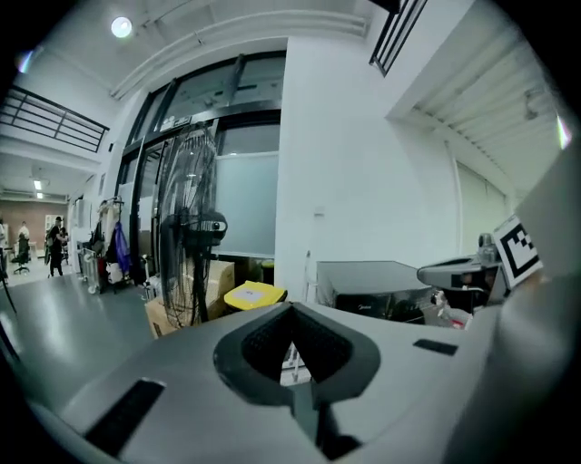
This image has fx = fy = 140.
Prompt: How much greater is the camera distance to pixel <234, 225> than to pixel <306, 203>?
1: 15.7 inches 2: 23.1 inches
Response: 1

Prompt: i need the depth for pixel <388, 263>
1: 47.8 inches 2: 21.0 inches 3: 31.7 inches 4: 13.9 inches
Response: 3

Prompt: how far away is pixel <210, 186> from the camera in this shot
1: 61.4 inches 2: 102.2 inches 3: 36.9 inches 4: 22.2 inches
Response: 1

